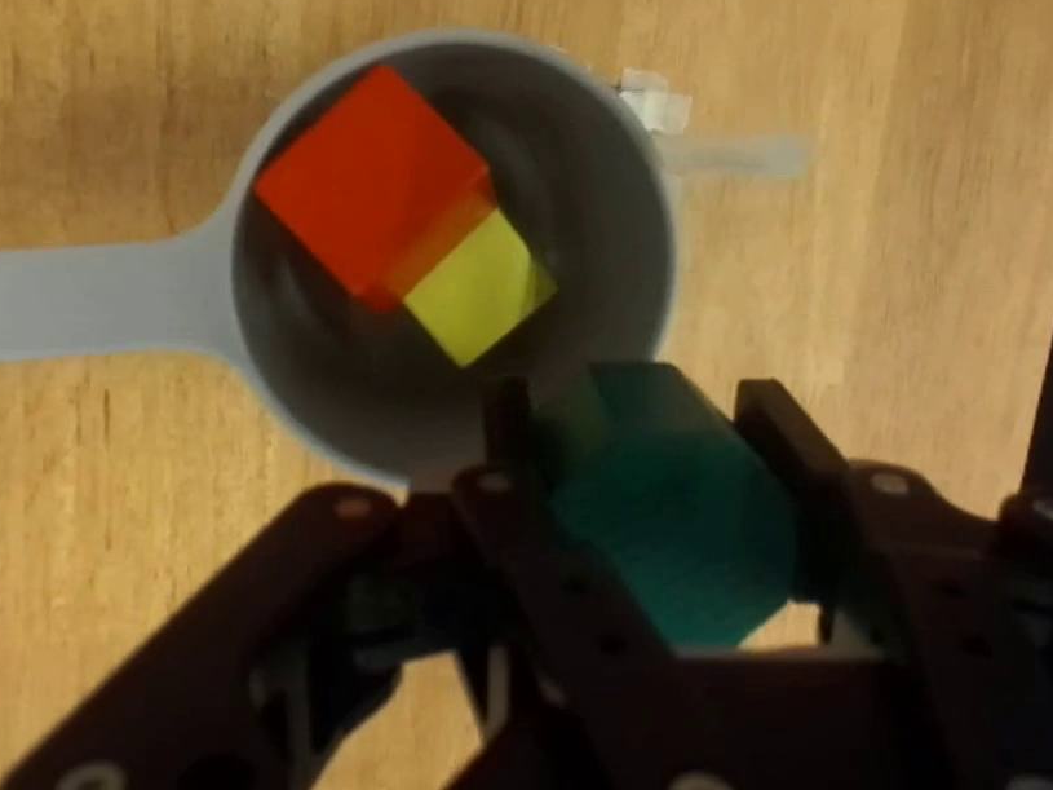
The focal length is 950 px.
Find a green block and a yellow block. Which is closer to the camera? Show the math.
Green block: at (681, 538), depth ≈ 13.5 cm
Yellow block: at (477, 294), depth ≈ 20.1 cm
Comparison: 13.5 < 20.1
Closer: green block
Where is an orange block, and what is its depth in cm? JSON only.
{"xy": [368, 176], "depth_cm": 16.3}
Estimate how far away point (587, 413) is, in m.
0.147
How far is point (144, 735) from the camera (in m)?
0.083
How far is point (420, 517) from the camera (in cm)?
12.6
